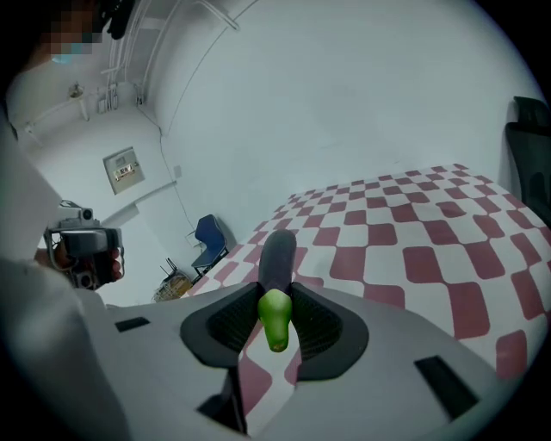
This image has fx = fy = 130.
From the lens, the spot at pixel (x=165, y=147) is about 139.3cm away.
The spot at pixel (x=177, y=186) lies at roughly 162.4cm from the camera.
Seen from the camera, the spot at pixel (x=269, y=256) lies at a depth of 11.7cm.
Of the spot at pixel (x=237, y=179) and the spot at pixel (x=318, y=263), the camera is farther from the spot at pixel (x=237, y=179).
